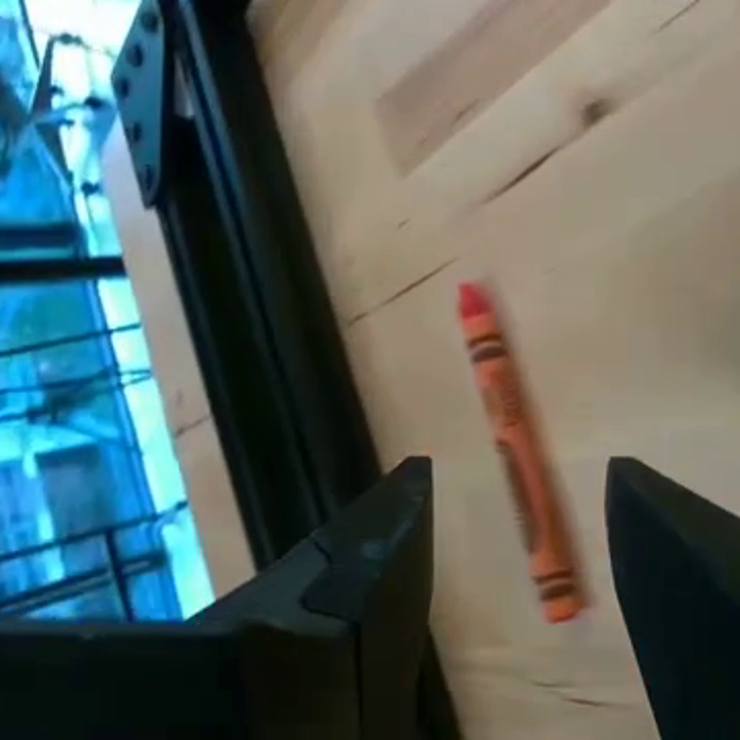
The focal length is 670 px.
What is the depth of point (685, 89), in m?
0.122
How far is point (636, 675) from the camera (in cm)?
15.3
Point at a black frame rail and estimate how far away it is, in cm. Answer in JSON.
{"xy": [204, 140], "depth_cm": 22.7}
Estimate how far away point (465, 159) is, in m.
0.165
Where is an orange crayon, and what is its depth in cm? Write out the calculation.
Location: (492, 360)
Edge pixels: (472, 284), (568, 620)
Apparent size = sqrt((568 - 472)^2 + (620 - 284)^2) = 349 px
Actual size: about 8.5 cm
Depth = focal length * actual size / apparent size = 670 * 8.5 / 349 = 16.3 cm
